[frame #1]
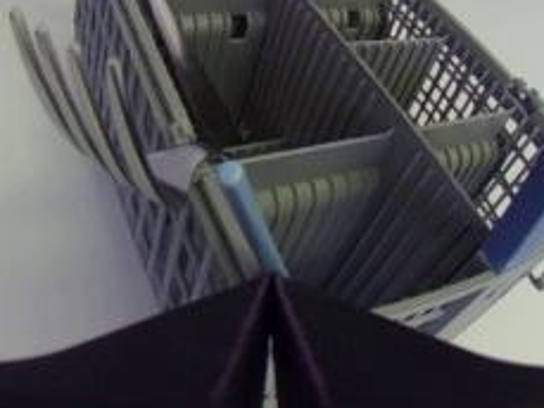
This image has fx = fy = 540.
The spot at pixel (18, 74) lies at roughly 308mm from the camera.
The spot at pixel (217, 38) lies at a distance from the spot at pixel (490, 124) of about 127mm.
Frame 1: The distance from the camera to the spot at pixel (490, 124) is 206mm.
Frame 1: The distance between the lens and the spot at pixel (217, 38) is 238mm.
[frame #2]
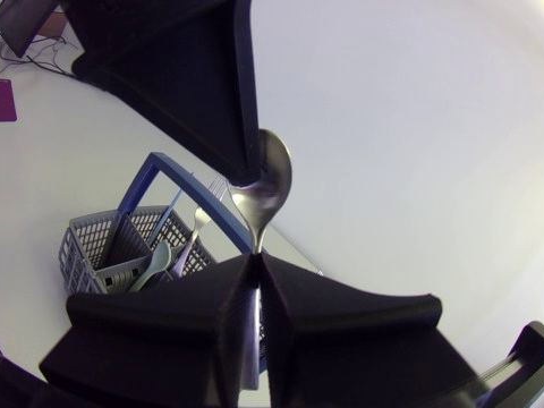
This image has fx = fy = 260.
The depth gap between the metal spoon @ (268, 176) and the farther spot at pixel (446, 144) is 449mm.
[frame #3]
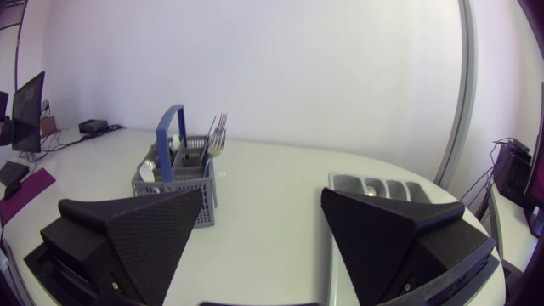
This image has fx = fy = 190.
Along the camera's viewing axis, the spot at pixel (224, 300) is 209mm out.
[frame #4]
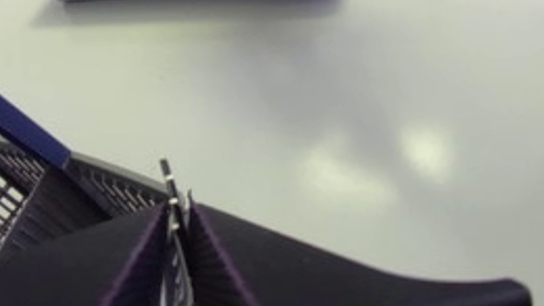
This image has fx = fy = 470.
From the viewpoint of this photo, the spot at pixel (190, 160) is 332mm away.
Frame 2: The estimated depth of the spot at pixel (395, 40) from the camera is 546mm.
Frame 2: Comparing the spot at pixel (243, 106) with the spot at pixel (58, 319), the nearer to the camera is the spot at pixel (243, 106).
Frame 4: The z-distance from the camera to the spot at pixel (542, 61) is 300mm.
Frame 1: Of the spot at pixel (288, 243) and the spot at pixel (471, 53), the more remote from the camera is the spot at pixel (471, 53).
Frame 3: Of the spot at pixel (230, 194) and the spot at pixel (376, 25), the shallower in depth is the spot at pixel (230, 194).
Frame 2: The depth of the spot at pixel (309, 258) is 750mm.
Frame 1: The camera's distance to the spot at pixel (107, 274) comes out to 245mm.
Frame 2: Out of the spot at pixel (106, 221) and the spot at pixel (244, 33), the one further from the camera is the spot at pixel (106, 221).
